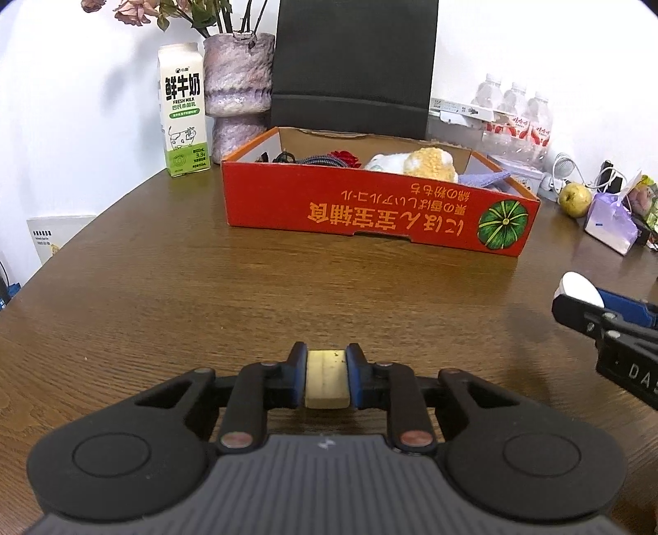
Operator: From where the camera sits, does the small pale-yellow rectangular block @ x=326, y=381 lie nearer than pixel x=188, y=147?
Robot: Yes.
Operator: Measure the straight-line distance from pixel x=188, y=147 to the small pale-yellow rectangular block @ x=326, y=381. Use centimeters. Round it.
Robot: 46 cm.
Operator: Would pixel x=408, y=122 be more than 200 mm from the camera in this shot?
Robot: Yes.
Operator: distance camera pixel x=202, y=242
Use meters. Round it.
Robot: 0.28 m.
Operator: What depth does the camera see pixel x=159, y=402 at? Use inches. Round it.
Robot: 3 in.
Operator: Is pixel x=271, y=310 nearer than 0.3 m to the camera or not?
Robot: Yes.
